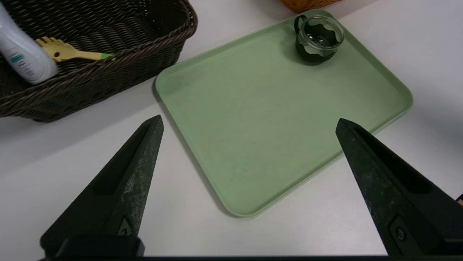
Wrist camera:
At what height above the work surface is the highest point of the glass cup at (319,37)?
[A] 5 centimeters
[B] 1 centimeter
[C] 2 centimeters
A
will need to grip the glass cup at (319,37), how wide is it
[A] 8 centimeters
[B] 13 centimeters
A
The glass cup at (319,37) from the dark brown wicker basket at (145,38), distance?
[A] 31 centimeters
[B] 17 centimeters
A
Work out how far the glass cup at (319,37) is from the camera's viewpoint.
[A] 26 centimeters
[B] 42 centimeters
B
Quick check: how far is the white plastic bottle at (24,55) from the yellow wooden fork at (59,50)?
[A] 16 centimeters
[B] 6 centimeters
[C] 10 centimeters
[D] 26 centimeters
B
